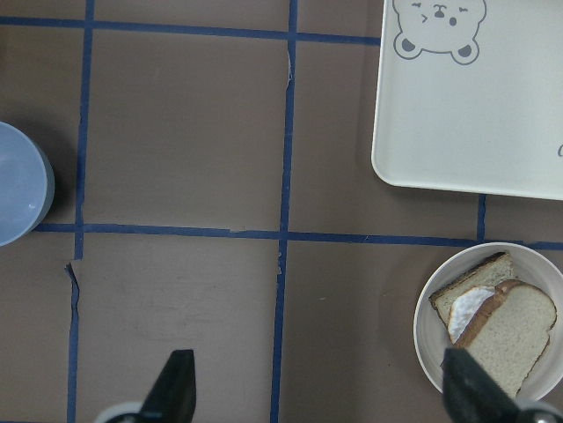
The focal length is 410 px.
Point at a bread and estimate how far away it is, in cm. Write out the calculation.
Position in the image: (495, 269)
Edge pixels: (437, 311), (510, 259)
Apparent size = sqrt((510 - 437)^2 + (311 - 259)^2) = 90 px
Real size: about 10.6 cm
Distance from the camera = focal length * real size / apparent size = 410 * 10.6 / 90 = 48.3 cm
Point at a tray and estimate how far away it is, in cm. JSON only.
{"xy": [470, 103], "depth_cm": 49.3}
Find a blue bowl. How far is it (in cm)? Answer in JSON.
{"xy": [26, 171], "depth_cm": 46.5}
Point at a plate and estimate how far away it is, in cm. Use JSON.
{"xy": [534, 269], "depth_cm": 48.7}
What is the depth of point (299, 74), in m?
0.49
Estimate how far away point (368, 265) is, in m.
0.49
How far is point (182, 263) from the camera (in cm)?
48.3
